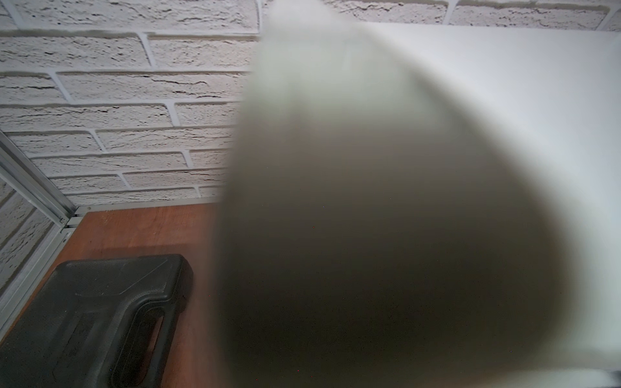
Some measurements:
What distance is point (200, 110) from the camera at? A rough figure will do.
40 centimetres

Estimate how far from the lens point (204, 46) is. A rough figure will do.
33 centimetres

Give me the range from the camera to point (128, 72). A rough figure will do.
34 centimetres

What depth would a depth sensor at the camera report for point (209, 67)? A rough figure will do.
35 centimetres

